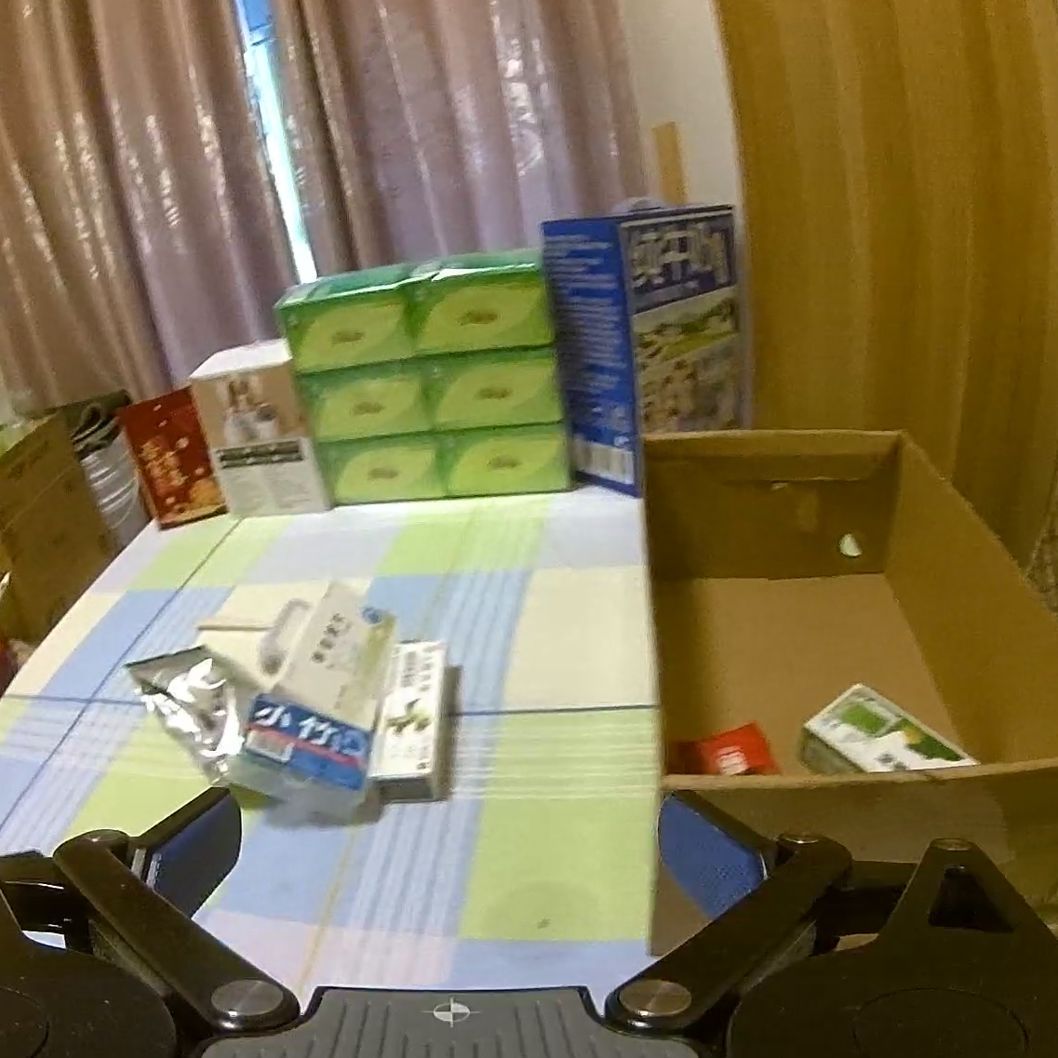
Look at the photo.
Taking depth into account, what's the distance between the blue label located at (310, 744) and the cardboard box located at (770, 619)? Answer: 34.3cm.
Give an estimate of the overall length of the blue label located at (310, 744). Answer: 7.5cm.
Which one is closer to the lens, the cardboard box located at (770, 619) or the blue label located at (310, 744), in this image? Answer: The blue label.
